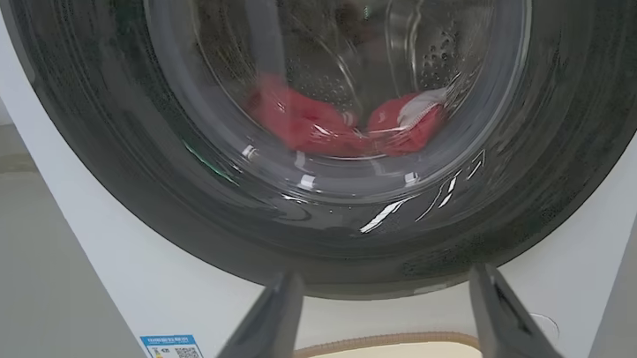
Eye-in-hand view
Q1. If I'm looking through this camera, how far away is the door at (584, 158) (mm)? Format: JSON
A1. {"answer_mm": 321}

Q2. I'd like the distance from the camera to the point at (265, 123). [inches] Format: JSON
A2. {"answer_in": 18.9}

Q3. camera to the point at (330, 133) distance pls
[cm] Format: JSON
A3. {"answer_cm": 48.3}

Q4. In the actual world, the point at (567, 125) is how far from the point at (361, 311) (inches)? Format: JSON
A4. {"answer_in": 12.0}

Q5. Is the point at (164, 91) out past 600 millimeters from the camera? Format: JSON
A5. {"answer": false}

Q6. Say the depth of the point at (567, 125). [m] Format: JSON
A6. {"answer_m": 0.315}

